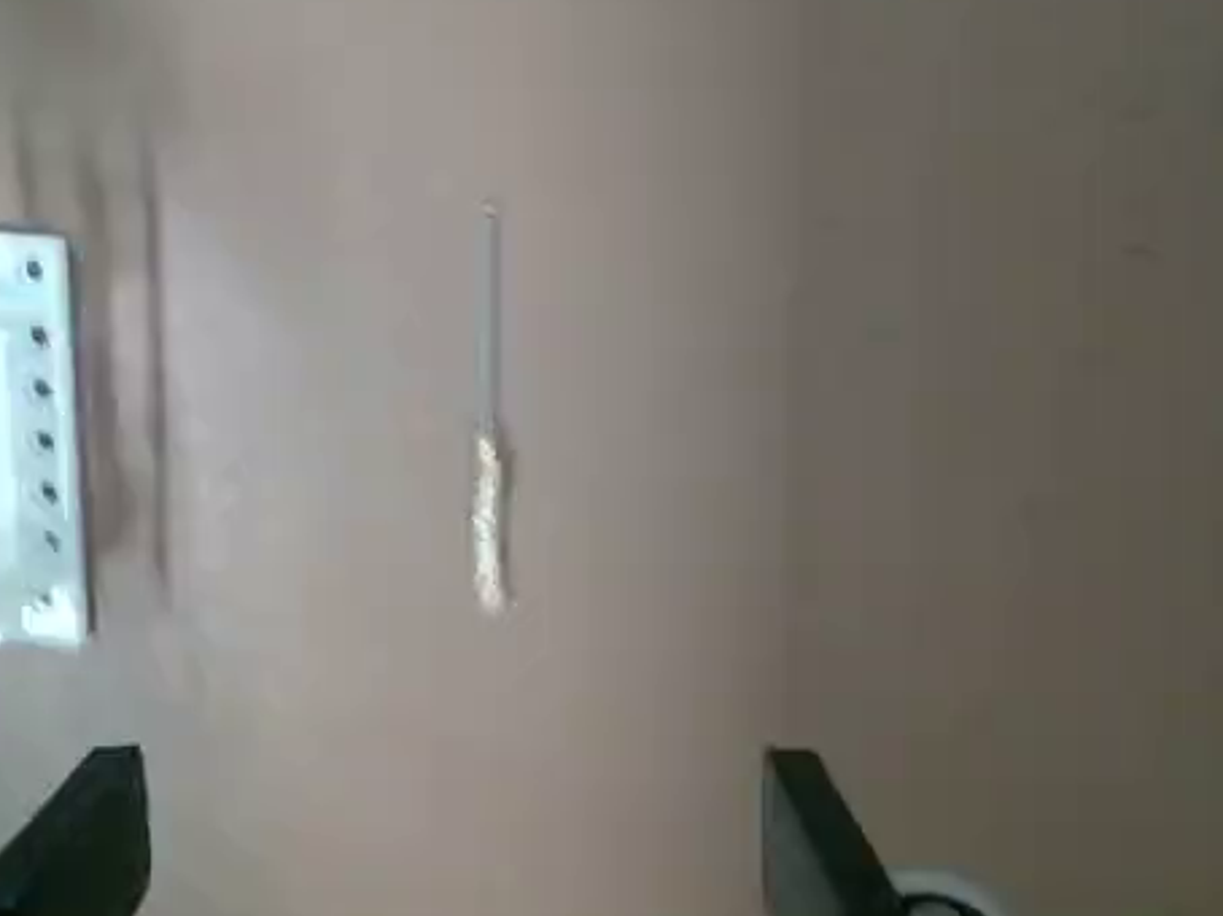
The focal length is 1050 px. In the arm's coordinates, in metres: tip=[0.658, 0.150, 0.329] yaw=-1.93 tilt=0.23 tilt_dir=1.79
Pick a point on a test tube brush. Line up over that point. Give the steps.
Test tube brush: pixel (488, 451)
Spot straight below the gripper: (645, 345)
Gap right in the image ~ -0.072 m
Gap up in the image ~ -0.053 m
Image right, in the arm's axes = (cos(yaw), sin(yaw)) = (cos(-1.93), sin(-1.93)) = (-0.352, -0.936)
Image up, in the arm's axes = (-sin(yaw), cos(yaw)) = (0.936, -0.352)
Move = gap right * image right + gap up * image up = -0.072 * (-0.352, -0.936) + (-0.053) * (0.936, -0.352) = (-0.024, 0.086) m
New position = tip + move = (0.658, 0.150) + (-0.024, 0.086) = (0.634, 0.236) m
Distance to move = sqrt((-0.024)**2 + 0.086**2) = 0.089 m
Lined up before moving (within 0.02 m)? 0.089 >= 0.02, so no
